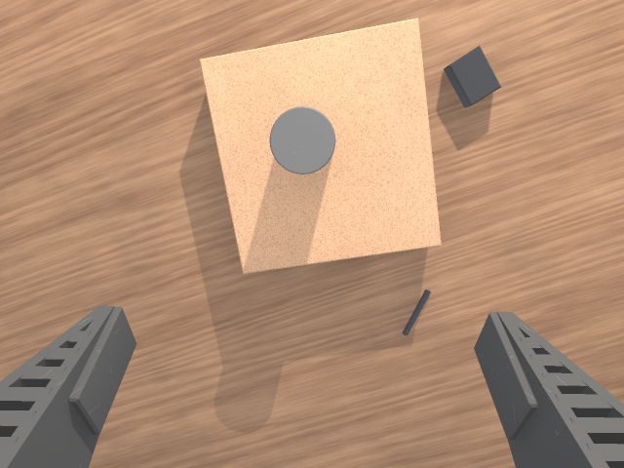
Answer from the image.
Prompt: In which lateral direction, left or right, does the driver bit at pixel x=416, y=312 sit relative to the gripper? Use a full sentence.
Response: The driver bit at pixel x=416, y=312 lies to the gripper's right.

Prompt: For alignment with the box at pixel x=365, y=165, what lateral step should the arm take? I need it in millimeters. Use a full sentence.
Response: The off-center distance of the box at pixel x=365, y=165 from the gripper centerline is 33 millimeters to the right.

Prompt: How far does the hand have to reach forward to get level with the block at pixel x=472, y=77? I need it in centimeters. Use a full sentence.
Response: In the gripper's forward direction, the gap from the tips to the block at pixel x=472, y=77 measures 17.9 centimeters.

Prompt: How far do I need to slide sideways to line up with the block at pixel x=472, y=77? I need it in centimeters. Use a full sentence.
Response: The side offset from the fingertips to the block at pixel x=472, y=77 works out to 9.8 centimeters to the right.

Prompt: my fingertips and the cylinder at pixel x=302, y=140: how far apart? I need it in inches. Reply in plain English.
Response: Straight-line range from the fingertips to the cylinder at pixel x=302, y=140: 4.6 inches.

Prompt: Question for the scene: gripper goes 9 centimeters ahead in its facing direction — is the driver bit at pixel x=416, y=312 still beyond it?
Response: Yes

